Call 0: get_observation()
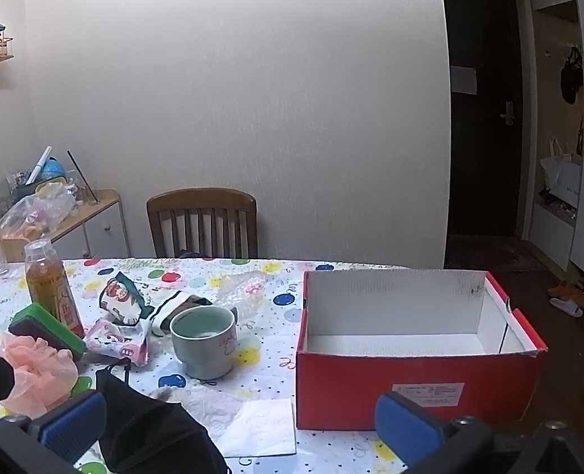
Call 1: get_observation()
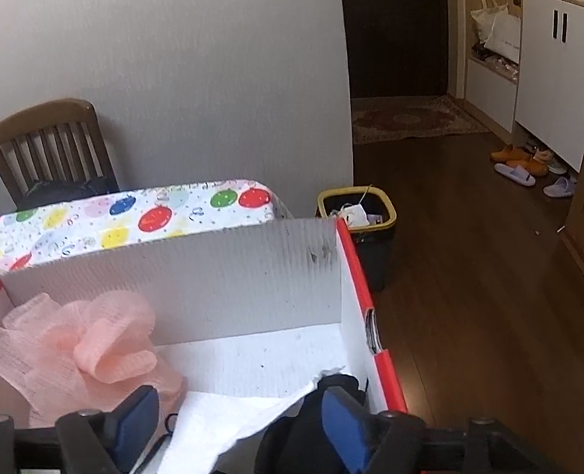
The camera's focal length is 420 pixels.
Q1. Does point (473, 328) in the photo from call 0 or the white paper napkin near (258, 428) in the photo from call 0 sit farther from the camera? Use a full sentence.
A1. Of point (473, 328) in the photo from call 0 and the white paper napkin near (258, 428) in the photo from call 0, the one sitting further away is point (473, 328) in the photo from call 0.

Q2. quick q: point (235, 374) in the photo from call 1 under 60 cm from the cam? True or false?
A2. True.

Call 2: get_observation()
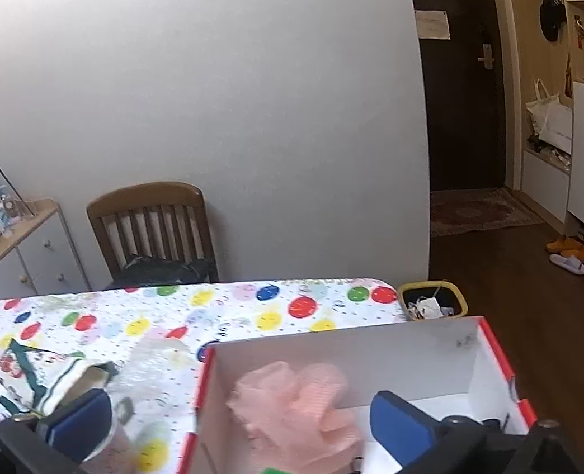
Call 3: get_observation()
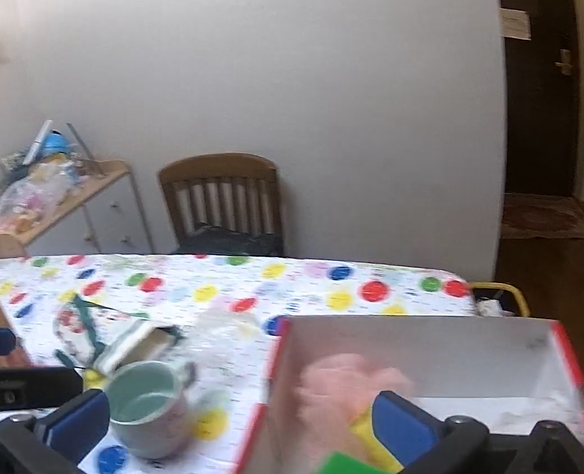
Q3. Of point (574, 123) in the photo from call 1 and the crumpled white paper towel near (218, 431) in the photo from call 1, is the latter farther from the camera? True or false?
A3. False.

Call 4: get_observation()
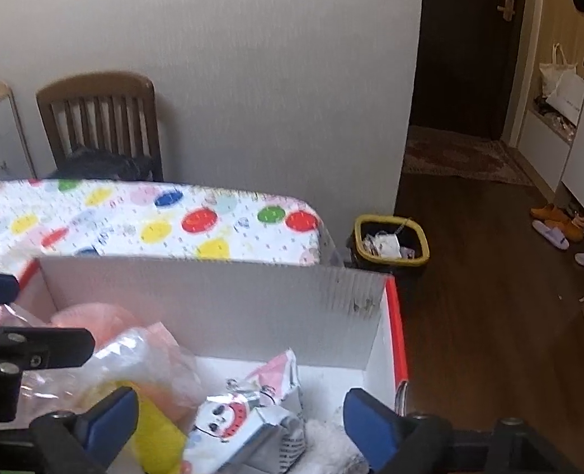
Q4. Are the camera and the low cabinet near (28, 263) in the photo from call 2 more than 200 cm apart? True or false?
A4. False.

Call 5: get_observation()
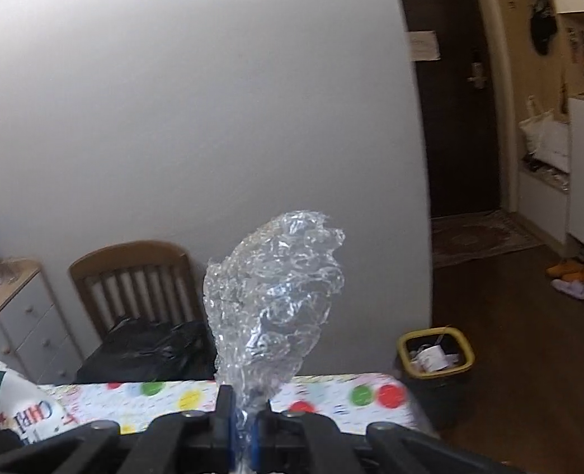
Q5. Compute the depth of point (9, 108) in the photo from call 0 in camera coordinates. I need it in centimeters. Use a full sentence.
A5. In camera coordinates, point (9, 108) in the photo from call 0 has a depth of 130 cm.

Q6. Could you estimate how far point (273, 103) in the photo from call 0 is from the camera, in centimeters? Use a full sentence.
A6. The camera is separated from point (273, 103) in the photo from call 0 by 145 cm.

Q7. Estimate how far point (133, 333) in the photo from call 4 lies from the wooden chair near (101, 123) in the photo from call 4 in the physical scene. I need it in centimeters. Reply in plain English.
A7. Straight-line distance, the wooden chair near (101, 123) in the photo from call 4 to point (133, 333) in the photo from call 4: 118 cm.

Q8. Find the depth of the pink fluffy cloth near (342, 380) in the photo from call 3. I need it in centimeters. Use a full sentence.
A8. The pink fluffy cloth near (342, 380) in the photo from call 3 sits 33 cm from the camera.

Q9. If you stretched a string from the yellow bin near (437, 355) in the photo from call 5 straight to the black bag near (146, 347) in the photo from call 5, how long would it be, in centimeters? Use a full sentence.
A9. A string stretched from the yellow bin near (437, 355) in the photo from call 5 to the black bag near (146, 347) in the photo from call 5 would measure 92 cm.

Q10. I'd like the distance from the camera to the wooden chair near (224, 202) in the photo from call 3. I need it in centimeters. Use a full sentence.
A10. In camera coordinates, the wooden chair near (224, 202) in the photo from call 3 has a depth of 143 cm.

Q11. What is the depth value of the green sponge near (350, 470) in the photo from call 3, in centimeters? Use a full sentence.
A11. The distance between the lens and the green sponge near (350, 470) in the photo from call 3 is 23 cm.

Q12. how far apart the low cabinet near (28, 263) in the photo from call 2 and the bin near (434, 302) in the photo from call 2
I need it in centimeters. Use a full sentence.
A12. The Euclidean distance from the low cabinet near (28, 263) in the photo from call 2 to the bin near (434, 302) in the photo from call 2 measures 136 cm.

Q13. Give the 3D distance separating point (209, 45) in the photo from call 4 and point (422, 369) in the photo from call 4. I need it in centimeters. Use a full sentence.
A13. The Euclidean distance from point (209, 45) in the photo from call 4 to point (422, 369) in the photo from call 4 measures 115 cm.

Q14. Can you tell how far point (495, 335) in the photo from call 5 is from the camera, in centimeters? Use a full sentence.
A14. In camera coordinates, point (495, 335) in the photo from call 5 has a depth of 168 cm.

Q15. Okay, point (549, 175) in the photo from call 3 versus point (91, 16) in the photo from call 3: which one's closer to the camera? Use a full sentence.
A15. Of point (549, 175) in the photo from call 3 and point (91, 16) in the photo from call 3, nearest the camera position is point (91, 16) in the photo from call 3.

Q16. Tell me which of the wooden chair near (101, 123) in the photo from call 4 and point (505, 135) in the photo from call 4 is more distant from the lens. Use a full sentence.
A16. Of the wooden chair near (101, 123) in the photo from call 4 and point (505, 135) in the photo from call 4, the more remote from the camera is point (505, 135) in the photo from call 4.

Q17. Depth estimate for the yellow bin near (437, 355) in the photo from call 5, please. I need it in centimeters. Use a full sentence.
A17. From where the picture was taken, the yellow bin near (437, 355) in the photo from call 5 is about 127 cm away.

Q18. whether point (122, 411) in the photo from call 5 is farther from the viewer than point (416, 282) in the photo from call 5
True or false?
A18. False.

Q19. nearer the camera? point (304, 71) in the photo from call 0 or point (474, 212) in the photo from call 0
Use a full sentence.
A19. The nearer to the camera, of point (304, 71) in the photo from call 0 and point (474, 212) in the photo from call 0, is point (304, 71) in the photo from call 0.

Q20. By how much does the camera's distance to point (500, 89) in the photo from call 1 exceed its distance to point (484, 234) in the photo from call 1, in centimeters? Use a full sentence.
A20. Along the viewing axis, point (500, 89) in the photo from call 1 lies beyond point (484, 234) in the photo from call 1 by 61 cm.

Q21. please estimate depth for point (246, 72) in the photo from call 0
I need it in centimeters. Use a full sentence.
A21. The distance from the camera to point (246, 72) in the photo from call 0 is 142 cm.

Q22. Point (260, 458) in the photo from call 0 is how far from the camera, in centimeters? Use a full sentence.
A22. The camera is separated from point (260, 458) in the photo from call 0 by 39 cm.

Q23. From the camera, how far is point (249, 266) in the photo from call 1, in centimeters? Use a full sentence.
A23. The picture puts point (249, 266) in the photo from call 1 at a depth of 30 cm.

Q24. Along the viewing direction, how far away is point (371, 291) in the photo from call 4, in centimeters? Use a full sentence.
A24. The z-distance from the camera to point (371, 291) in the photo from call 4 is 29 cm.

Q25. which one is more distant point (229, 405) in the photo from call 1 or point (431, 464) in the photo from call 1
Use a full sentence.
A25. Ranking point (229, 405) in the photo from call 1 and point (431, 464) in the photo from call 1 by depth, the farther comes out as point (229, 405) in the photo from call 1.

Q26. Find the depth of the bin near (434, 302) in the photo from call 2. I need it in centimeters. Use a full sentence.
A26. Along the camera's viewing axis, the bin near (434, 302) in the photo from call 2 is 139 cm out.

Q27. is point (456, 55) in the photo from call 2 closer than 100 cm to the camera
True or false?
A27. False.

